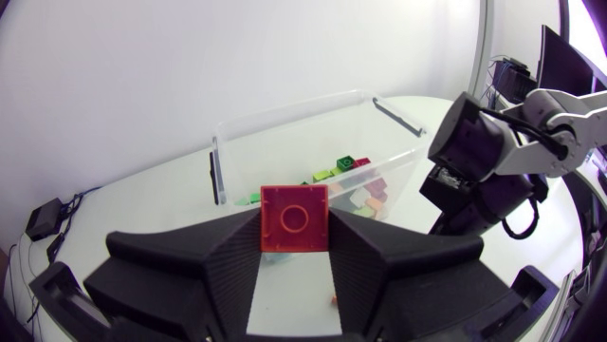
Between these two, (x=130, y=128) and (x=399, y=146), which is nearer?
(x=399, y=146)

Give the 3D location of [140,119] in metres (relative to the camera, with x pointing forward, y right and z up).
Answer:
(0.460, -0.408, 0.095)

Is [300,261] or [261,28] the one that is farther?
[261,28]

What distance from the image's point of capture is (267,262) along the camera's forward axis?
31.0 centimetres

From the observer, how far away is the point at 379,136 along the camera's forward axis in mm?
368

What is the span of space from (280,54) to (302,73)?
9.0 cm

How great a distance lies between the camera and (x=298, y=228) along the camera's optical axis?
0.313ft

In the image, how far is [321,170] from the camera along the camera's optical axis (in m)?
0.433

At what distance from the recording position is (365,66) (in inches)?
26.10

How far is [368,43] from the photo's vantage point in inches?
24.16

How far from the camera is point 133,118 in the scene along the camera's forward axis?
1.468 feet

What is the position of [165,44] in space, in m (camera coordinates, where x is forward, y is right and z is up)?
(0.392, -0.304, 0.261)

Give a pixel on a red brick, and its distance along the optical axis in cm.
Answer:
(295,218), 9.6 cm

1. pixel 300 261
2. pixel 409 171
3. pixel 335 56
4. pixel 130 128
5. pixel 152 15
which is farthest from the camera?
pixel 335 56

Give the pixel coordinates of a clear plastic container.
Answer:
(284, 110)

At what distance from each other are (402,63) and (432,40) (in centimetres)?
23.1

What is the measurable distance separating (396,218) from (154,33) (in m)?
0.649

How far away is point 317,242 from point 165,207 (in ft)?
1.465

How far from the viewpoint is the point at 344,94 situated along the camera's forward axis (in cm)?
36.2
